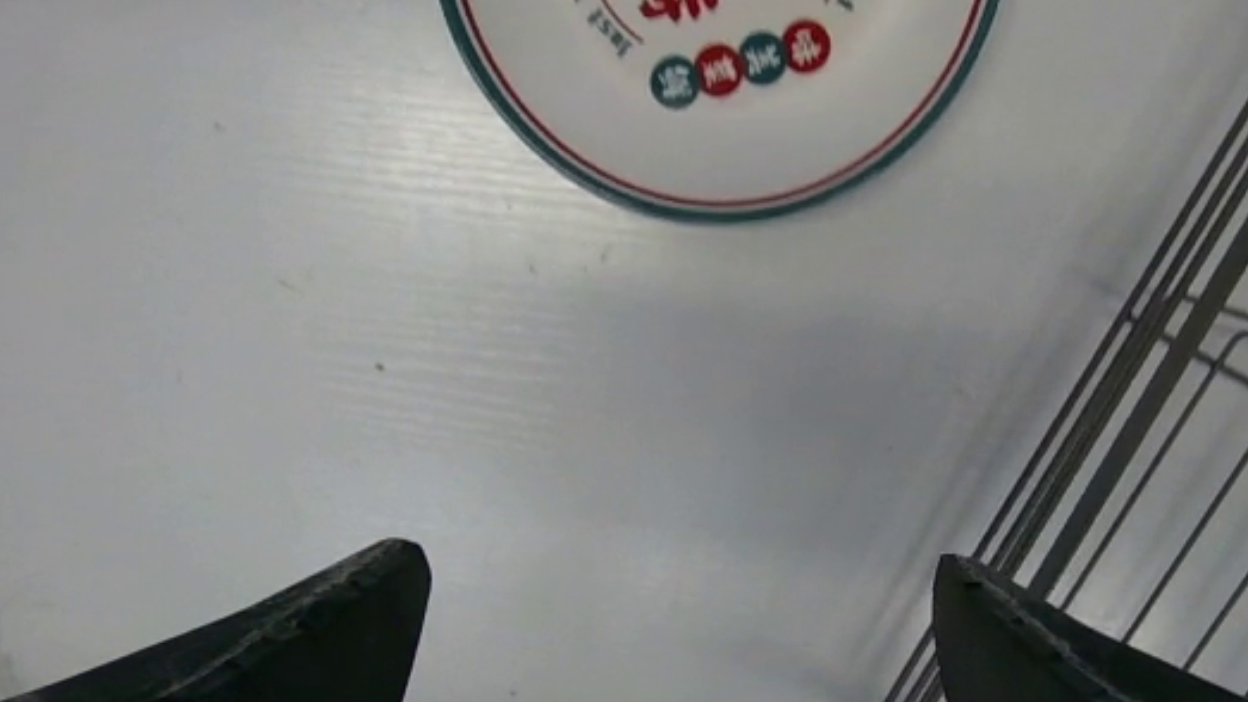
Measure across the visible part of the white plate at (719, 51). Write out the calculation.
Physical size ≈ 16.8 cm
Edge pixels: (461, 51), (977, 51)
Size in pixels = 977 - 461 = 516 px
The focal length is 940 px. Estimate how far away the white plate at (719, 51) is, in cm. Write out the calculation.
Depth = focal length × physical size / size in pixels = 940 × 16.8 / 516 = 30.6 cm
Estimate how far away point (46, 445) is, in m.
0.352
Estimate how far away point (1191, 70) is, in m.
0.323
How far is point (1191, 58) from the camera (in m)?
0.322
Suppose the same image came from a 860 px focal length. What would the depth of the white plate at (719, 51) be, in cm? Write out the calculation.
Depth = focal length × physical size / size in pixels = 860 × 16.8 / 516 = 28.0 cm
